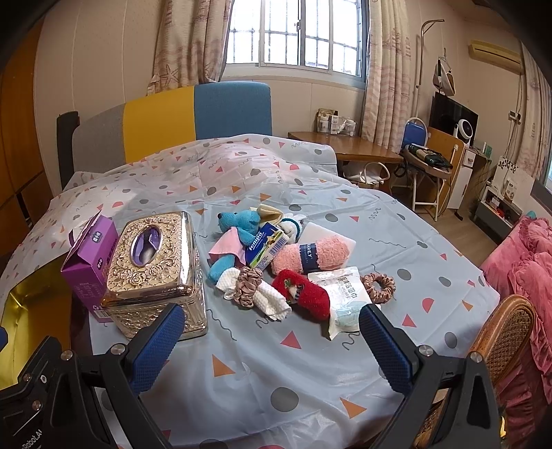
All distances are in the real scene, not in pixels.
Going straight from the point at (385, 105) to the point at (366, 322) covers 60.5 in.
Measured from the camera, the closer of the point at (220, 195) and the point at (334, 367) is the point at (334, 367).
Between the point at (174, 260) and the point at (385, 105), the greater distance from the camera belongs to the point at (385, 105).
